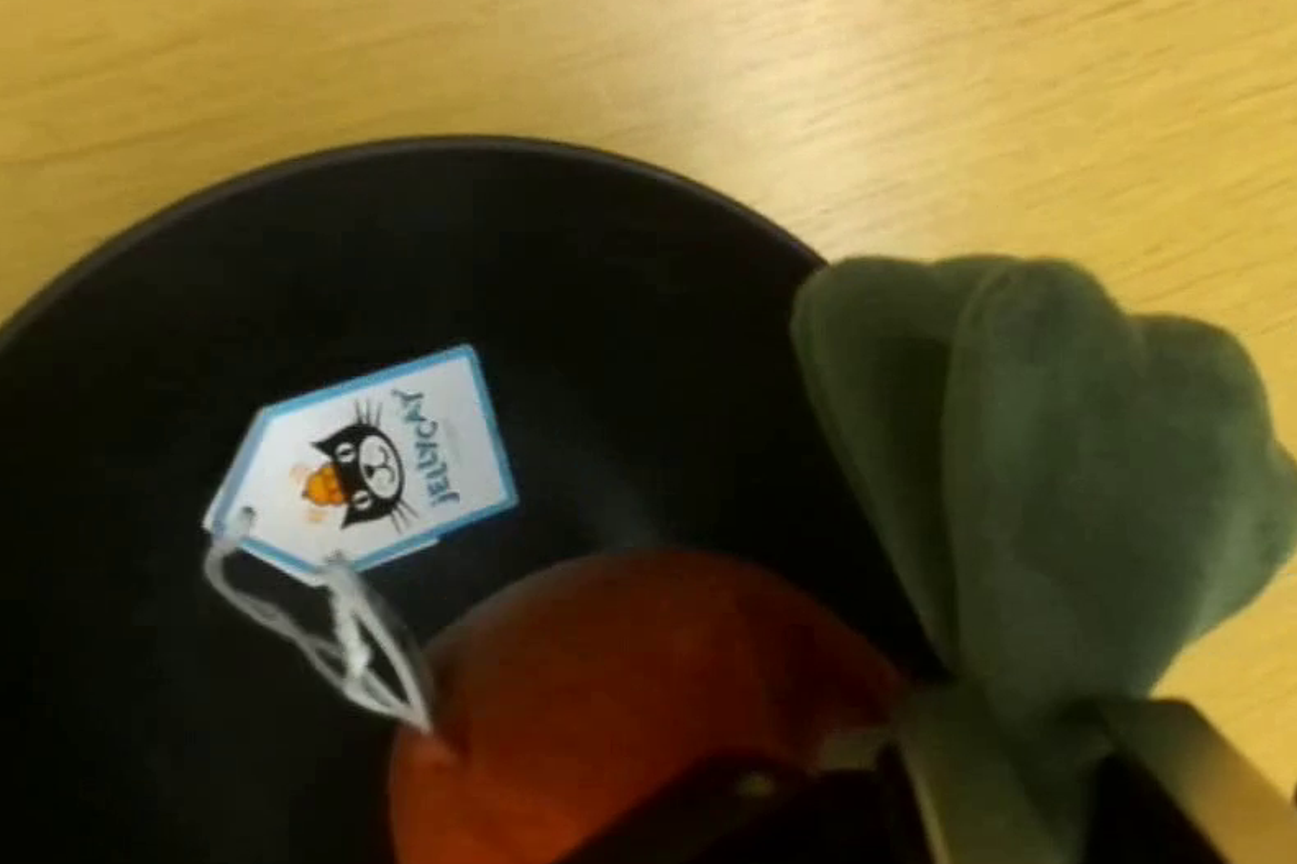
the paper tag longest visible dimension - 5.3 centimetres.
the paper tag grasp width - 3.4 centimetres.
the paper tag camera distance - 22.0 centimetres.
